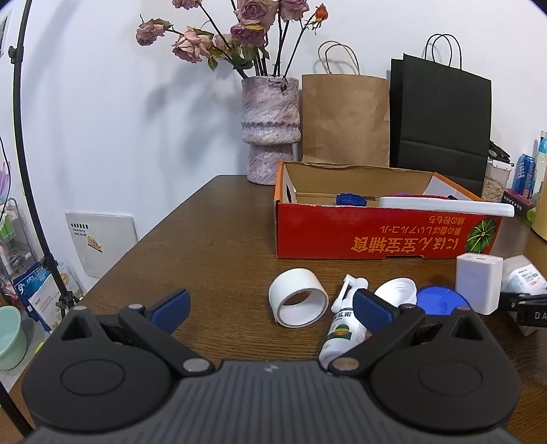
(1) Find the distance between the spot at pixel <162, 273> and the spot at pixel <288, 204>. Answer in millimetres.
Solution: 162 millimetres
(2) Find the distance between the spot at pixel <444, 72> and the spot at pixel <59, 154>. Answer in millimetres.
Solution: 1293 millimetres
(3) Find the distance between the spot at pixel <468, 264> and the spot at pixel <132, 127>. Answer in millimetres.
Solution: 855 millimetres
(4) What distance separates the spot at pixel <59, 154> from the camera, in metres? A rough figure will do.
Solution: 0.74 metres
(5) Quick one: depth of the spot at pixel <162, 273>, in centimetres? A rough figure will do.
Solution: 27 centimetres
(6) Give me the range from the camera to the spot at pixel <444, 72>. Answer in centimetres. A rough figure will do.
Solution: 39 centimetres
